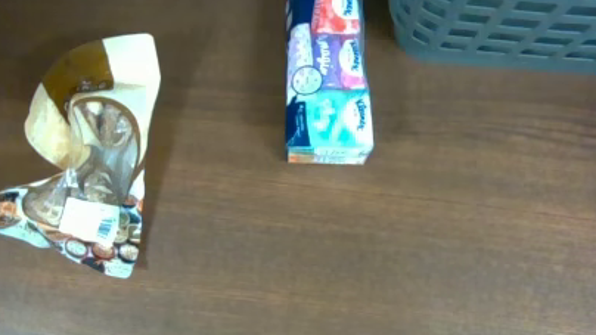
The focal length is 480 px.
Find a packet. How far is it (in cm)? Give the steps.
Pixel: (71, 213)
Opposite edges: (47, 247), (127, 36)
Apparent size = √((127 − 47)² + (247 − 36)²) = 226 px
True size ≈ 20.0 cm
Depth = focal length × true size / apparent size = 480 × 20.0 / 226 = 42.5 cm
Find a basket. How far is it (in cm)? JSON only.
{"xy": [580, 2], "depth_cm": 33.5}
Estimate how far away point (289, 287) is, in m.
0.43
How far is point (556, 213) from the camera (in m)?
0.42
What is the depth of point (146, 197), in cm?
45.8
